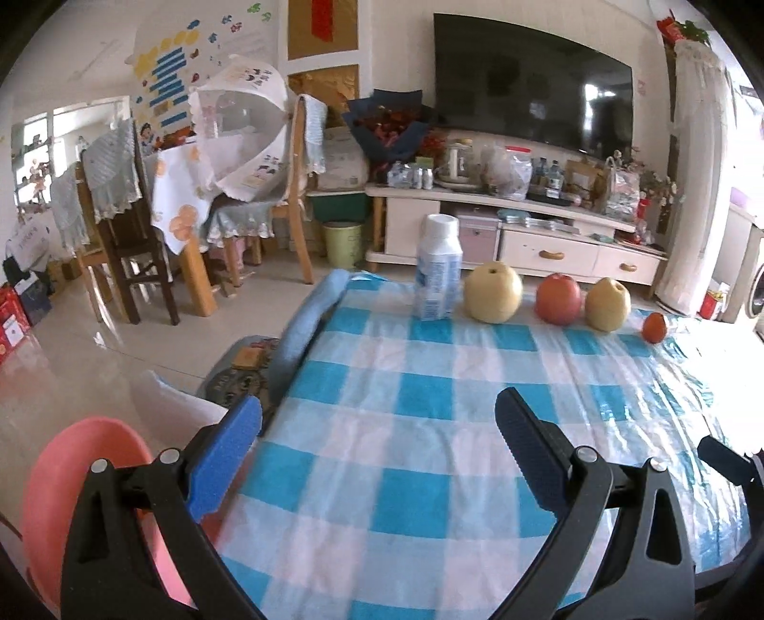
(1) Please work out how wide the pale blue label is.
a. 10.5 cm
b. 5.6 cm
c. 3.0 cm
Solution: b
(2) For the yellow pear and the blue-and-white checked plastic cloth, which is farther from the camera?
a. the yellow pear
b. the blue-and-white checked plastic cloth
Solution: a
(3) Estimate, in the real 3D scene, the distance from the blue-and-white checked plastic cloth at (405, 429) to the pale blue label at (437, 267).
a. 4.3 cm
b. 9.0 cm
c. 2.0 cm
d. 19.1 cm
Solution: d
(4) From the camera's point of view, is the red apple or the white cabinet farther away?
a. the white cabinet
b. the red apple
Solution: a
